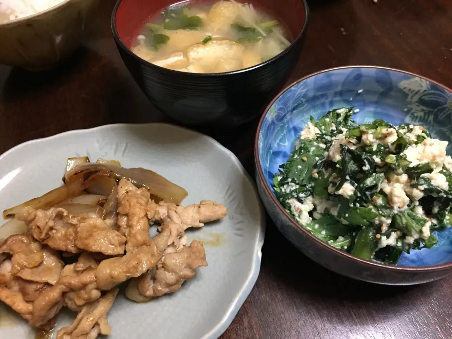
Q1. What's the length of the vector from the sliced onion at x=133, y=176 to the crumbled tofu at x=427, y=152? [metres]
A1. 0.168 metres

Q2. Which is closest to the camera between the crumbled tofu at x=427, y=152 and the surface at x=221, y=192?
A2. the crumbled tofu at x=427, y=152

Q3. How far into the scene is the sliced onion at x=133, y=176, counting from the camera? [metres]
A3. 0.284 metres

